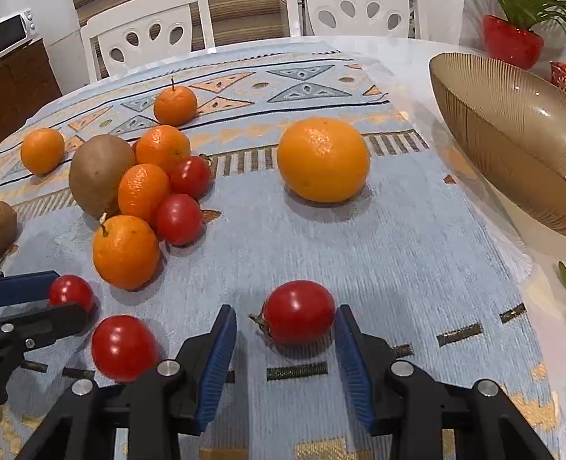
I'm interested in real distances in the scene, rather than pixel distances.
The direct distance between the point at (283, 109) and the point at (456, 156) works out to 166 millimeters.
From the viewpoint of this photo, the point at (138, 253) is 141 millimeters away.
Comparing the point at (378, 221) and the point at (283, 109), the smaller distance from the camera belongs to the point at (378, 221).
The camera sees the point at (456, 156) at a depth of 211 millimeters.
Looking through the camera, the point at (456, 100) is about 157 millimeters away.
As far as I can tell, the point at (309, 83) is 305 millimeters from the camera.
